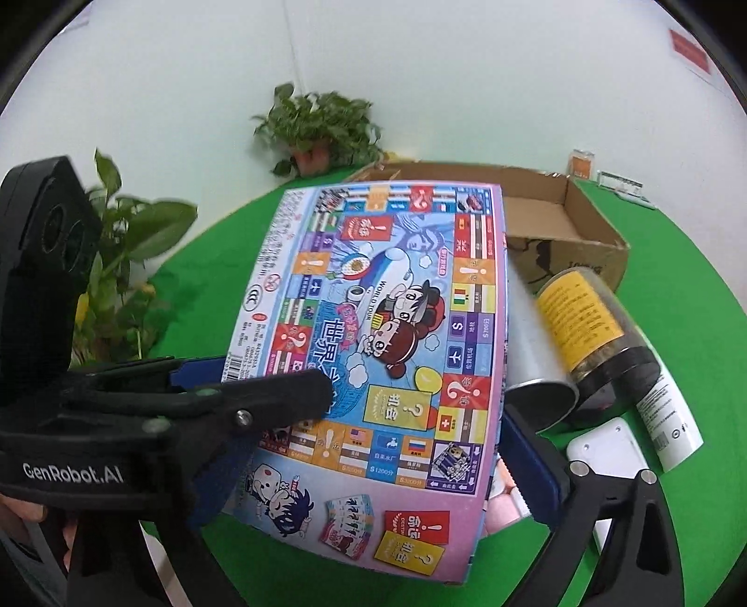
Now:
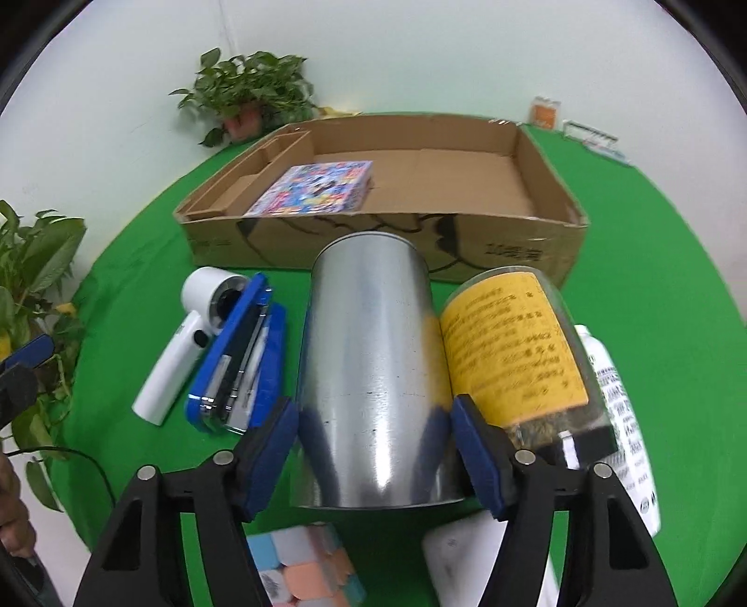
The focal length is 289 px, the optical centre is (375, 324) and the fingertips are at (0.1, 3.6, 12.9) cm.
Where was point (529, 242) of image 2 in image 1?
[594, 261]
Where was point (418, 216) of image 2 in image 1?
[527, 239]
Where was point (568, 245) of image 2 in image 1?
[619, 263]
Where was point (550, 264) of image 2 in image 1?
[607, 276]
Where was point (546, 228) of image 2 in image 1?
[603, 250]
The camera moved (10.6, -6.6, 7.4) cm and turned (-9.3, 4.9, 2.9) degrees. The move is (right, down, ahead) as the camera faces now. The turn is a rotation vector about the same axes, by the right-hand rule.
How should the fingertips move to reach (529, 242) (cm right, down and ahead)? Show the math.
Match in image 1: (594, 261)
Lens distortion: too large to triangulate
Estimated depth ≈ 18.3 cm
Right of the camera ≈ 11.2 cm
Down from the camera ≈ -6.0 cm
Offset = (right, down, depth) − fingertips = (11.2, -6.0, 18.3) − (0.1, 3.6, 12.9) = (11.1, -9.6, 5.4) cm
If I closed now, would that point be between the fingertips? no
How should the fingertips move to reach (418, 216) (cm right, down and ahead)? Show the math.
Match in image 1: (527, 239)
Lens distortion: too large to triangulate
Estimated depth ≈ 19.3 cm
Right of the camera ≈ 3.0 cm
Down from the camera ≈ -7.6 cm
Offset = (right, down, depth) − fingertips = (3.0, -7.6, 19.3) − (0.1, 3.6, 12.9) = (2.9, -11.2, 6.4) cm
If I closed now, would that point be between the fingertips? no
